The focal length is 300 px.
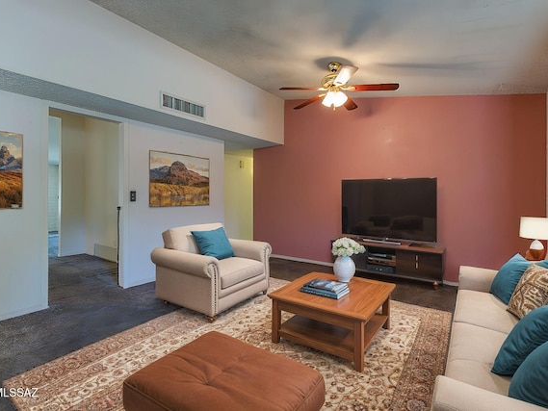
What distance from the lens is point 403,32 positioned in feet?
8.97

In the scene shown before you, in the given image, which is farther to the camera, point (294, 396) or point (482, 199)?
point (482, 199)

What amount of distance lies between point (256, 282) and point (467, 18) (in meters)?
3.11

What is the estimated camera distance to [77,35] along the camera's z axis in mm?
2675

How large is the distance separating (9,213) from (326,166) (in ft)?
14.4

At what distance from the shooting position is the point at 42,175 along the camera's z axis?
308 centimetres

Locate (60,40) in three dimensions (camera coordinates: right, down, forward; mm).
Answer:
(-1902, -1463, 2565)

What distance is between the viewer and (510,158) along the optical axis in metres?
4.03

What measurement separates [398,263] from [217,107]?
11.1 ft

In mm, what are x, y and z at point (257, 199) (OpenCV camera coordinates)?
(-350, -119, 6147)

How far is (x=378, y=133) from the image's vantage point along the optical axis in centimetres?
481

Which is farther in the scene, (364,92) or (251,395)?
(364,92)

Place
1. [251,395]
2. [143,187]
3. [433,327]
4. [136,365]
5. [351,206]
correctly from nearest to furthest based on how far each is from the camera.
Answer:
[251,395] → [136,365] → [433,327] → [143,187] → [351,206]

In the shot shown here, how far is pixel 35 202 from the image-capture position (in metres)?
3.03

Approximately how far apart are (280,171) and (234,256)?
259 centimetres

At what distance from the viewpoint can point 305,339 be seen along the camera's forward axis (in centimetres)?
231

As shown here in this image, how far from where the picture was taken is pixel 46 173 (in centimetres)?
310

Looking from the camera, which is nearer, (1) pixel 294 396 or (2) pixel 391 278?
(1) pixel 294 396

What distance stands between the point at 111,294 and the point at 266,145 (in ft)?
12.0

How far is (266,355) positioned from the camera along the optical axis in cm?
158

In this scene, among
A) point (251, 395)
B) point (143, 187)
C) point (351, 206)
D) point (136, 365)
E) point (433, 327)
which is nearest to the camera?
point (251, 395)

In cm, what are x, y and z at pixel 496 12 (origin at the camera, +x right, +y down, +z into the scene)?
(170, -148, 235)

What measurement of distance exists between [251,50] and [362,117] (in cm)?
230
